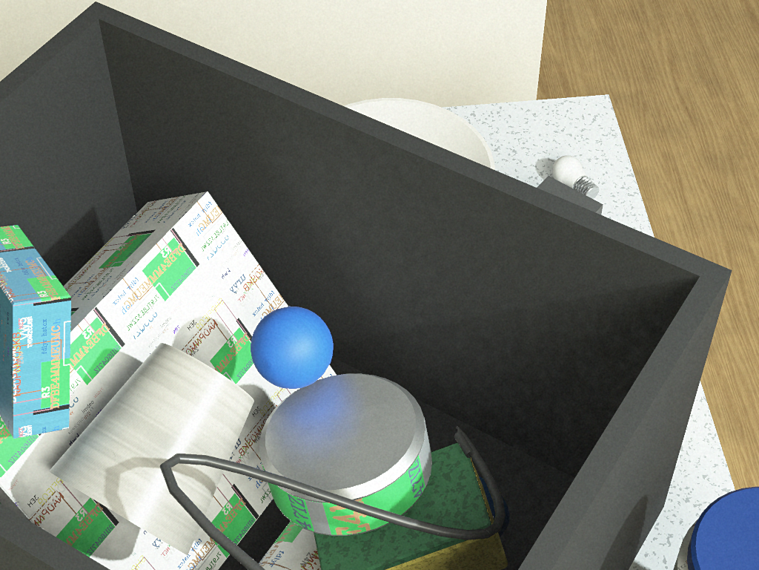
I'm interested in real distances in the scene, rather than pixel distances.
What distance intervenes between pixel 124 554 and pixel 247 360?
132mm

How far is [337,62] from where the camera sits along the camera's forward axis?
137.8 centimetres

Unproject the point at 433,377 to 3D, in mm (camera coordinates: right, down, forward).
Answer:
(34, 58, 867)

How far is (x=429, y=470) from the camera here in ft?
2.307

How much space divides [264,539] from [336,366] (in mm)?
135

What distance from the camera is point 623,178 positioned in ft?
3.373

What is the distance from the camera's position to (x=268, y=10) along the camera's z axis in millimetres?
1319

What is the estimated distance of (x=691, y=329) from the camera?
655 mm

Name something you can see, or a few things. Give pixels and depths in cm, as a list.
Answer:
- cup (151, 435): 66.5 cm

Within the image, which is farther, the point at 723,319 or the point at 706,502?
the point at 723,319

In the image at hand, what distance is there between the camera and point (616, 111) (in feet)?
7.388

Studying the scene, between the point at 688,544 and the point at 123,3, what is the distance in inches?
32.56

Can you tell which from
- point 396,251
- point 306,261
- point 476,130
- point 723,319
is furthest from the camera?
point 723,319

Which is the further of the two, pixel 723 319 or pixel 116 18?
pixel 723 319

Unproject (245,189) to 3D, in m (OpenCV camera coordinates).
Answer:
(-0.081, -0.058, 0.841)

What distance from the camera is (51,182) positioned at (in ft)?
2.729

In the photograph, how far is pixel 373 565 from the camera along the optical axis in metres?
0.684

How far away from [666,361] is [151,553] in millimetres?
298
